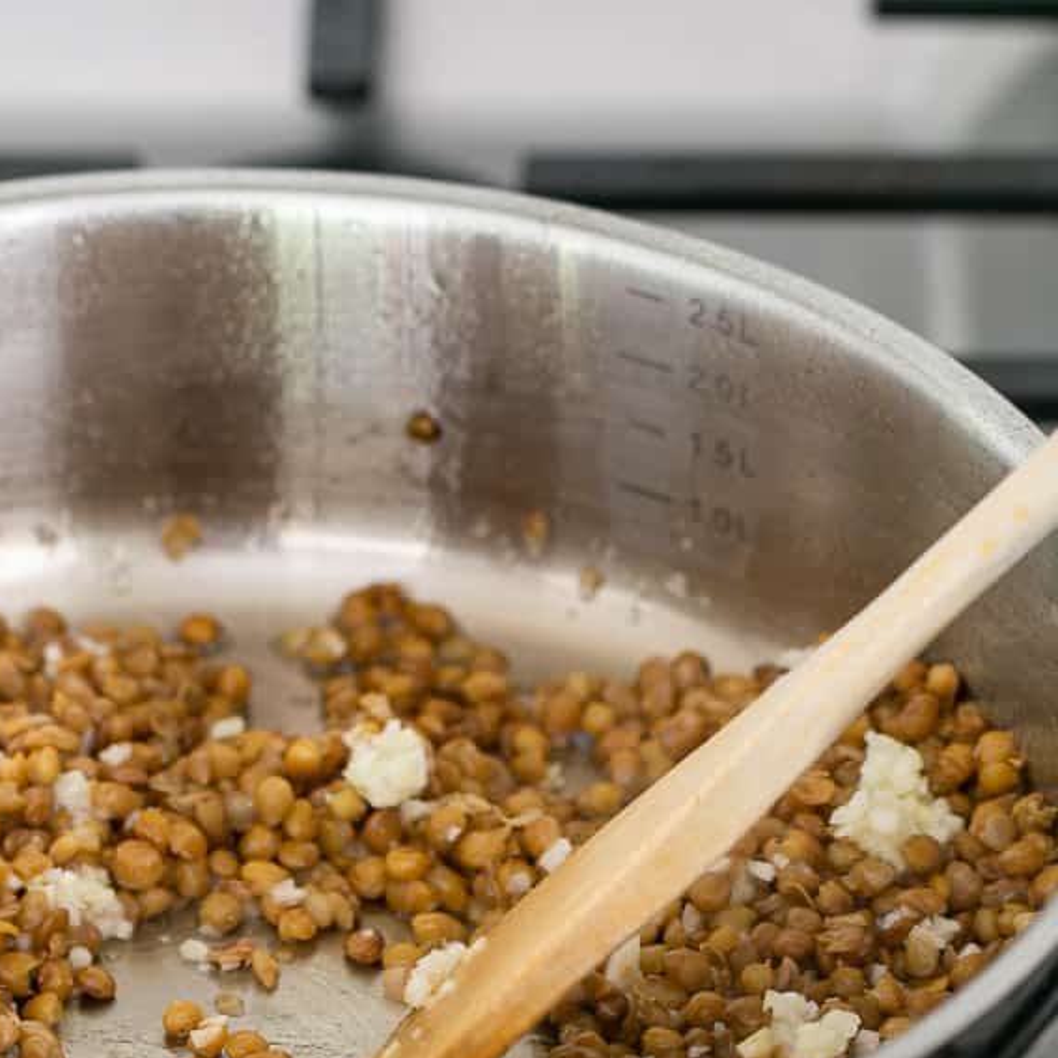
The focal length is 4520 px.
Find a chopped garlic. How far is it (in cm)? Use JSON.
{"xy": [892, 803], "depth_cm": 74.0}
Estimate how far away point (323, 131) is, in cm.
93.5
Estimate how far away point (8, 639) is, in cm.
78.6
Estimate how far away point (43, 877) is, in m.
0.740
